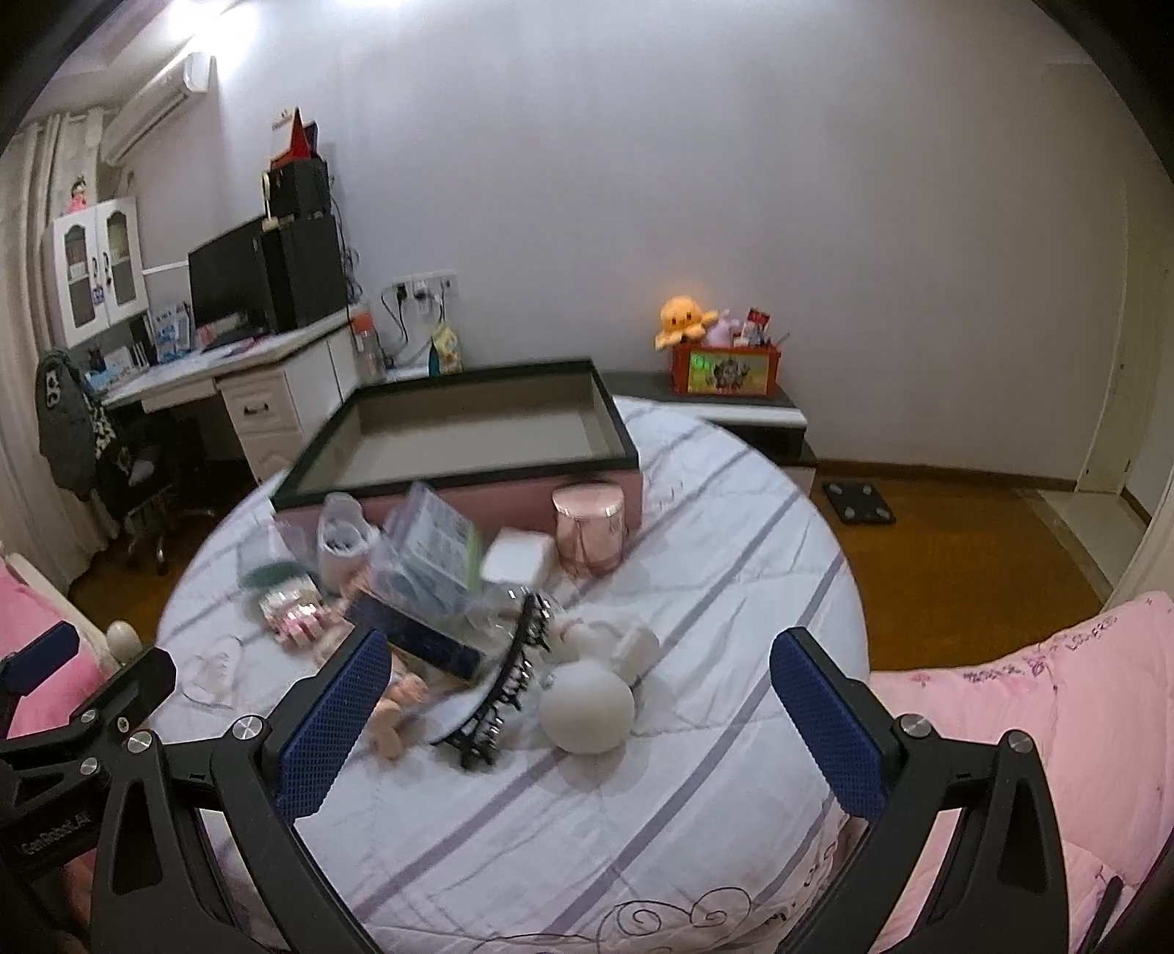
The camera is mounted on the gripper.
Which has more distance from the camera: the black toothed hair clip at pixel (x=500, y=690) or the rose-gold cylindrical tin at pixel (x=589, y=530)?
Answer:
rose-gold cylindrical tin
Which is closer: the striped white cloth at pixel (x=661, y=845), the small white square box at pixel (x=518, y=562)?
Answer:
striped white cloth
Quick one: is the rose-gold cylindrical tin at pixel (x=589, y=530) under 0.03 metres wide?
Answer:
No
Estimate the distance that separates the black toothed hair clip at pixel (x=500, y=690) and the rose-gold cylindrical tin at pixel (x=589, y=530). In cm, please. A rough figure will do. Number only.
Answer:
12
